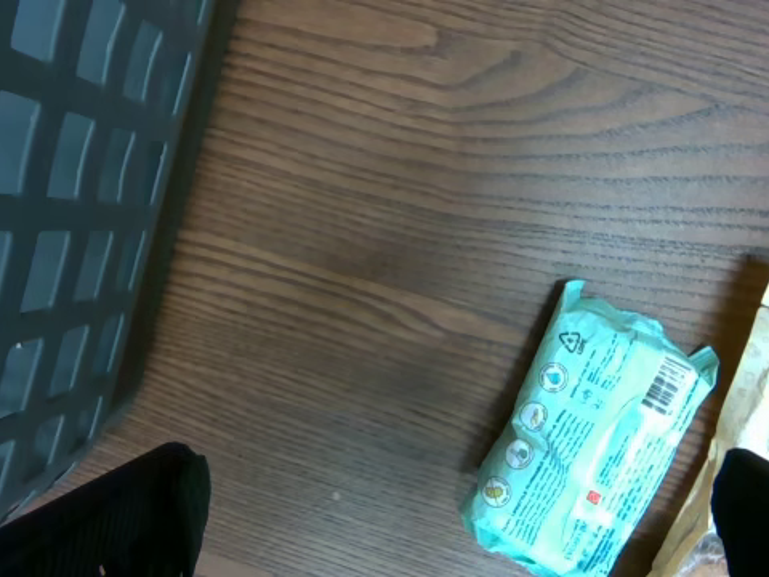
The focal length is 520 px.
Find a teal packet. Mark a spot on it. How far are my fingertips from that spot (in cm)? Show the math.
Where the fingertips would meet: pixel (448, 474), depth ≈ 9.5 cm
Teal packet: pixel (574, 467), depth ≈ 22.8 cm
Ahead = object depth − fingertip depth = 22.8 − 9.5 = 13.3 cm
Right of the fingertips ≈ 5.4 cm
Down from the fingertips ≈ 4.4 cm
Straight-line distance = √(ahead² + right² + down²) = √(13.3² + 5.4² + 4.4²) = 15.0 cm
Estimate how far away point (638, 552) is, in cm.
25.5
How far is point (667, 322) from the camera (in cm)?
24.5
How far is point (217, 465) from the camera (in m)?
0.266
